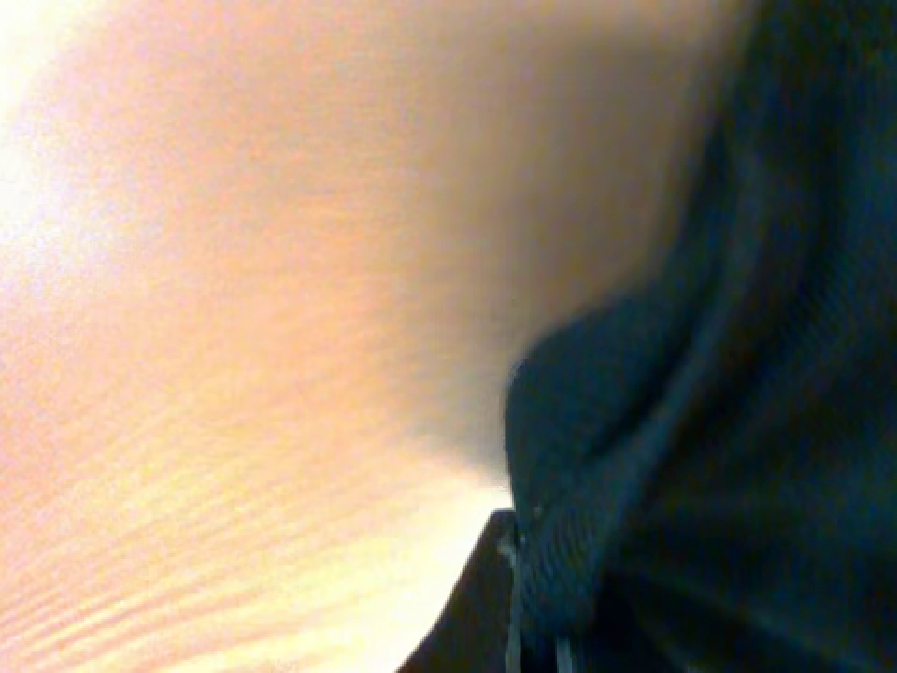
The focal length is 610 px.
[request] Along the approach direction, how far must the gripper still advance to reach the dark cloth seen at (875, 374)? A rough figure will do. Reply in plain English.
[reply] Projected onto the approach axis, the distance from the fingertips to the dark cloth seen at (875, 374) comes to 0.03 m.
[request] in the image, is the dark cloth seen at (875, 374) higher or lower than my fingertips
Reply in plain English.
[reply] In the image, the dark cloth seen at (875, 374) appears higher than the fingertips.
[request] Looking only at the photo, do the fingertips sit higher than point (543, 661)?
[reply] Yes.
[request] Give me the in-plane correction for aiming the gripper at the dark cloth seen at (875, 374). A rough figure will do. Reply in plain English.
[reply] In the plane perpendicular to the gripper's axis, the tool must move to align with the dark cloth seen at (875, 374) by 0.07 m right and 0.01 m up.
